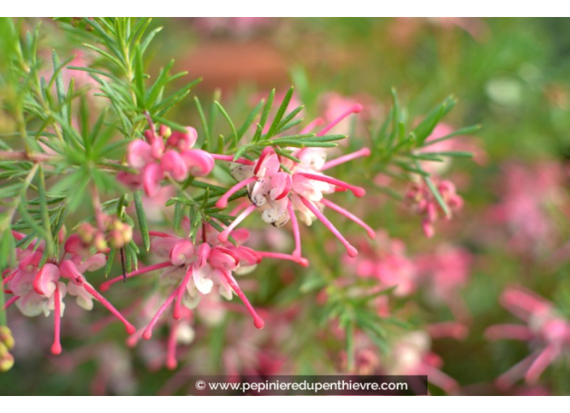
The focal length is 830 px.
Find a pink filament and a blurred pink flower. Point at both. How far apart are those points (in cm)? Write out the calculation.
Pink filament: pixel (133, 274), depth ≈ 17.5 cm
Blurred pink flower: pixel (164, 159), depth ≈ 16.1 cm
Difference in the image plane ≈ 2.5 cm
Depth difference = 17.5 - 16.1 = 1.4 cm
Distance = √(difference in the image plane² + depth difference²) = √(2.5² + 1.4²) = 2.9 cm
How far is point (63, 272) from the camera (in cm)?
17.2
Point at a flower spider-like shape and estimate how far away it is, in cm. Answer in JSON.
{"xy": [200, 270], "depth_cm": 17.4}
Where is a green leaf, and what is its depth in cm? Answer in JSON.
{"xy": [280, 113], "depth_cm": 17.6}
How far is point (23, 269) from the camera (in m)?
0.171
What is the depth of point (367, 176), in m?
0.227
